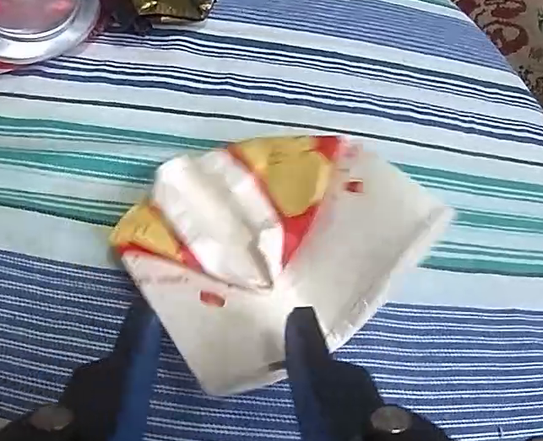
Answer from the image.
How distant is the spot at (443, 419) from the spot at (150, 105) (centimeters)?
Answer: around 15.6 centimeters
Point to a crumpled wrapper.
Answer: (279, 228)
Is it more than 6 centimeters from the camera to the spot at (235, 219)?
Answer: yep
